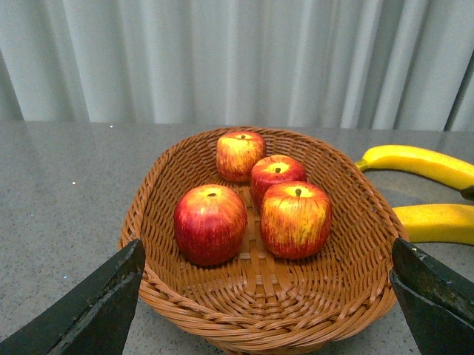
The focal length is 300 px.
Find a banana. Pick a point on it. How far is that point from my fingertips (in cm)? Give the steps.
Where the fingertips would meet: at (262, 244), depth ~ 10.2 cm
Banana: at (443, 222), depth ~ 32.4 cm
Forward = object depth - fingertip depth = 32.4 - 10.2 = 22.2 cm
Right of the fingertips ~ 22.0 cm
Down from the fingertips ~ 2.3 cm
Distance = sqrt(forward**2 + right**2 + down**2) = sqrt(22.2**2 + 22.0**2 + 2.3**2) = 31.3 cm
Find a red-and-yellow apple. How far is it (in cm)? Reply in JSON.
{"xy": [297, 208], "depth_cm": 26.0}
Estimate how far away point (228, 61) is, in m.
0.616
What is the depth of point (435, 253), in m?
0.325
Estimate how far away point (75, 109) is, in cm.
72.3
